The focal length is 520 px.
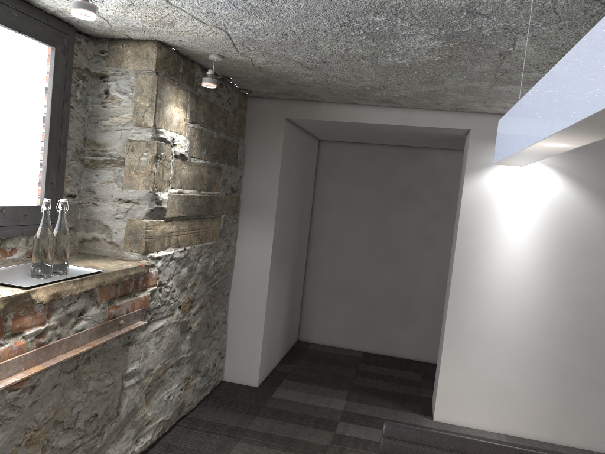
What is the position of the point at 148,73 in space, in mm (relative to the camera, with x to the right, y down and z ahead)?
(-748, -743, 2538)

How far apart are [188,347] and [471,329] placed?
1.90 metres

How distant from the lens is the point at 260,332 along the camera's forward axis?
3917 millimetres

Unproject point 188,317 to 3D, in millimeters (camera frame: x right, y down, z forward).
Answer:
(-695, 550, 3200)

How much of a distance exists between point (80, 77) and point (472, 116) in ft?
7.99

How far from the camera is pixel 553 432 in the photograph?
11.5 feet

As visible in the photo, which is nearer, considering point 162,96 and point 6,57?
point 6,57

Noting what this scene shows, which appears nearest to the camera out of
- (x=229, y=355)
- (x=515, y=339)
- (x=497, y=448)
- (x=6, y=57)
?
(x=497, y=448)

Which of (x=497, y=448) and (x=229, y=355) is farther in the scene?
(x=229, y=355)

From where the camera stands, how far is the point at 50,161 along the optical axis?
7.81ft

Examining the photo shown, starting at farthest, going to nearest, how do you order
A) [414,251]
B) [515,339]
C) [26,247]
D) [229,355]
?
[414,251], [229,355], [515,339], [26,247]

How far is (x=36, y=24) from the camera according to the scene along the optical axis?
2.20 metres

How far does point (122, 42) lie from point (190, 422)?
2237 mm

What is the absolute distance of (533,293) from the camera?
3.50 m

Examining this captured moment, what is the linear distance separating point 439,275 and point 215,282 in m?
2.34

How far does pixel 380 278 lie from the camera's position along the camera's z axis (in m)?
5.07

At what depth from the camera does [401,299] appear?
504 cm

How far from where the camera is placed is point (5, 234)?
217 centimetres

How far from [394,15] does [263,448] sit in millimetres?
2416

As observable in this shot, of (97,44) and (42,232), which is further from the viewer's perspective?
(97,44)

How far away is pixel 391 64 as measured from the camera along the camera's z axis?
251cm

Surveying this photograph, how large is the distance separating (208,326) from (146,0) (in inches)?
87.8

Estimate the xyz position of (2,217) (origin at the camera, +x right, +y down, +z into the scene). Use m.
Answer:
(-1.23, -0.04, 2.14)
